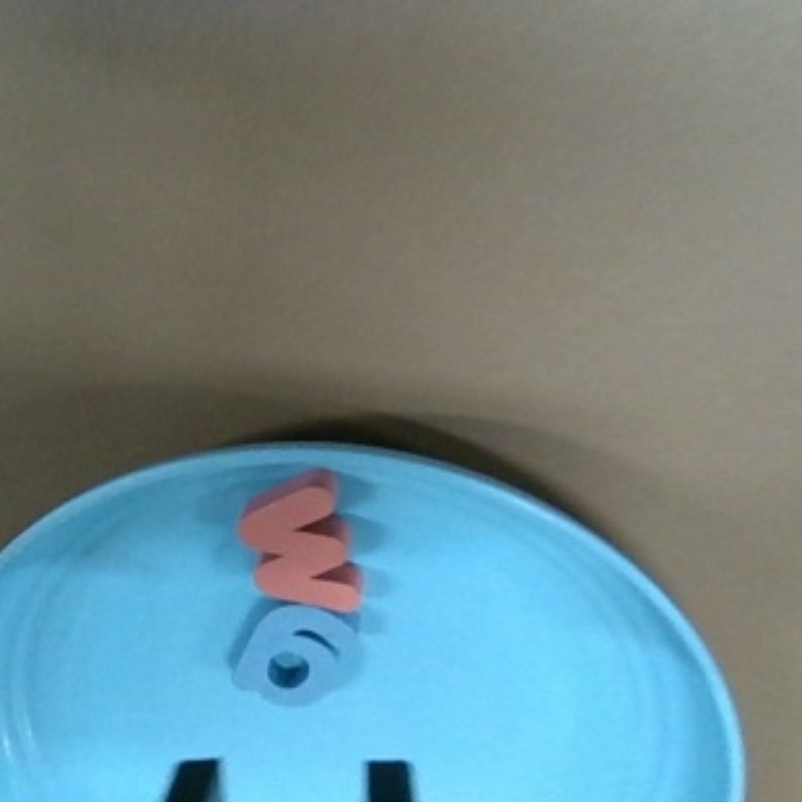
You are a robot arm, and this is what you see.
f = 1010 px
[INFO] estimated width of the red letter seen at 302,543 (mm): 22
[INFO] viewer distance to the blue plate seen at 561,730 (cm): 25.5
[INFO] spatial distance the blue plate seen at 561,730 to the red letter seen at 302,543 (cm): 8.7
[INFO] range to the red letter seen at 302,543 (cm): 22.7
